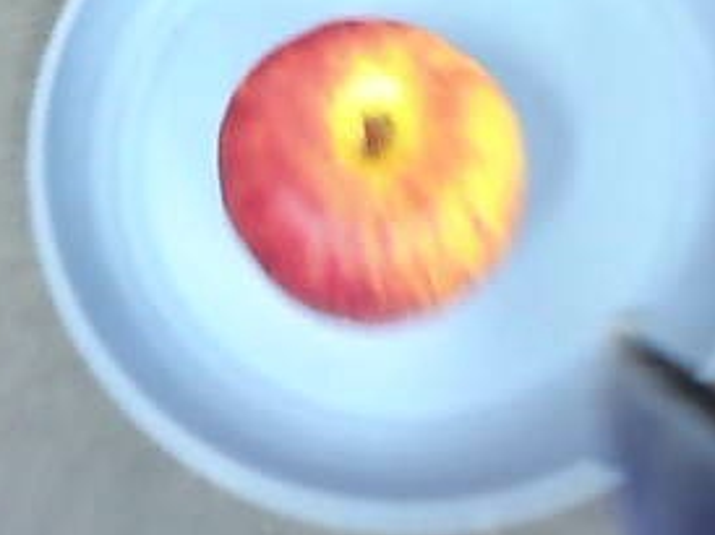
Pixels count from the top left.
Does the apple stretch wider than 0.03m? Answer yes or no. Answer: Yes
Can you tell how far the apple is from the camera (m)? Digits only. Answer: 0.258
